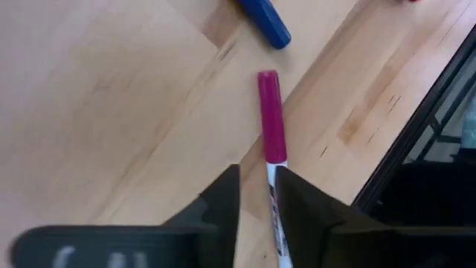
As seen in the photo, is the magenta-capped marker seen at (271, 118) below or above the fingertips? Above.
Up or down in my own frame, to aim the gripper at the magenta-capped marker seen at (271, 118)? Up.
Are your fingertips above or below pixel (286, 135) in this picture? Below.
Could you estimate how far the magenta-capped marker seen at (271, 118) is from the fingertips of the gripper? 1.2 inches.
